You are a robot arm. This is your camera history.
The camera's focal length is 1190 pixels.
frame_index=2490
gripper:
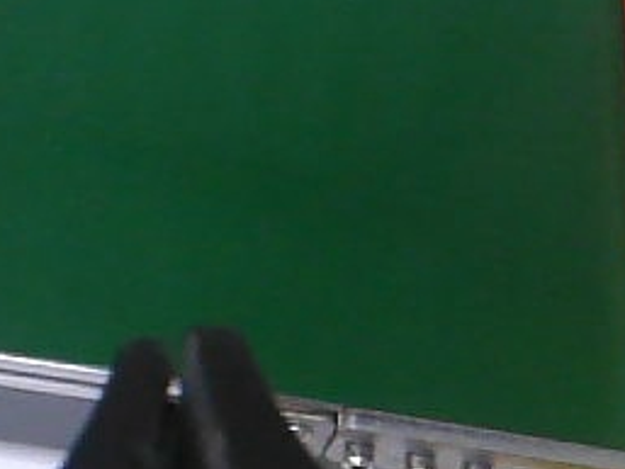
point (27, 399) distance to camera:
29.5 centimeters
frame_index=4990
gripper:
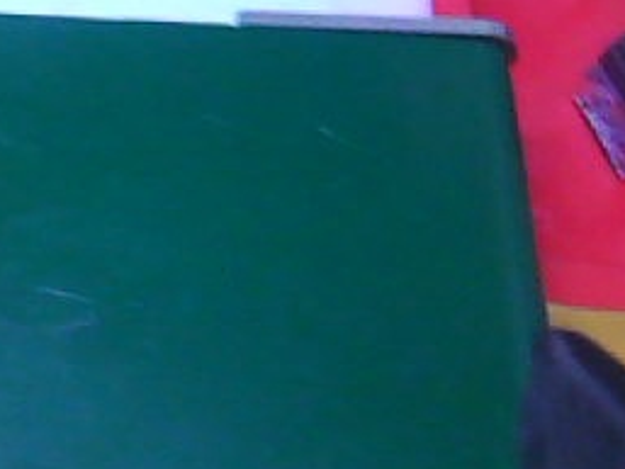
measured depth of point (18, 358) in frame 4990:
28.2 centimeters
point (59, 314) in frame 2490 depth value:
28.7 centimeters
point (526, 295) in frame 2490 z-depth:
31.1 centimeters
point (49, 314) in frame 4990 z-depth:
28.7 centimeters
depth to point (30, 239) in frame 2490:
29.3 centimeters
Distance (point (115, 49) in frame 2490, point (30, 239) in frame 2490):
6.1 centimeters
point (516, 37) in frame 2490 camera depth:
34.4 centimeters
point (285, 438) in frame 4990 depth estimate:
28.6 centimeters
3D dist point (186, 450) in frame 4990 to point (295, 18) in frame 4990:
12.2 centimeters
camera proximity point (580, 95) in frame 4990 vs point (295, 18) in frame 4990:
point (295, 18) in frame 4990
